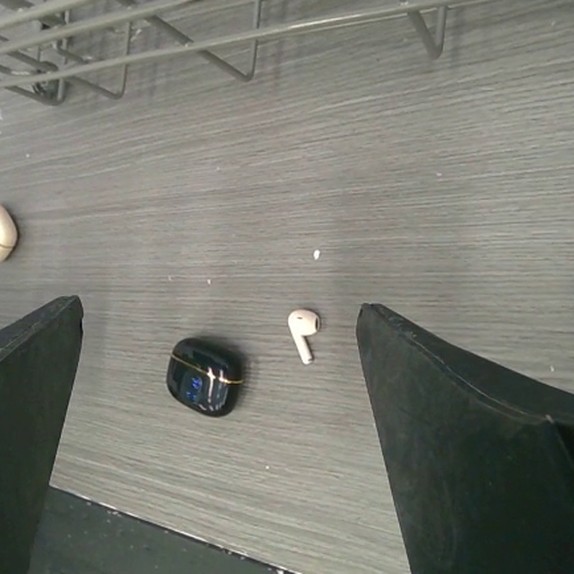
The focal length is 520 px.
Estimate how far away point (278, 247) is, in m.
0.328
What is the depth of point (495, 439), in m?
0.075
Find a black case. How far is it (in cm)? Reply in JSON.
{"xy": [201, 380], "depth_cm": 32.5}
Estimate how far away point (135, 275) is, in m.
0.392
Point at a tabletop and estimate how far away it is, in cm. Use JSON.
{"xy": [437, 177], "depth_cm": 27.9}
